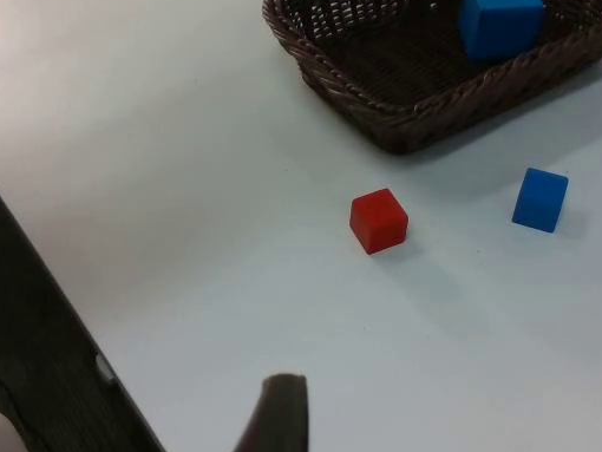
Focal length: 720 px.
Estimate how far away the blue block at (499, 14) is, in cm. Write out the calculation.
Real size ≈ 6.8 cm
Edges: (459, 14), (543, 14)
Size in the image = 543 - 459 = 84 px
Distance from the camera = focal length × real size / size in the image = 720 × 6.8 / 84 = 58.3 cm
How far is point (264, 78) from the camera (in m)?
0.62
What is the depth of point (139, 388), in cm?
43.1
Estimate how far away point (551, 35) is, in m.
0.64
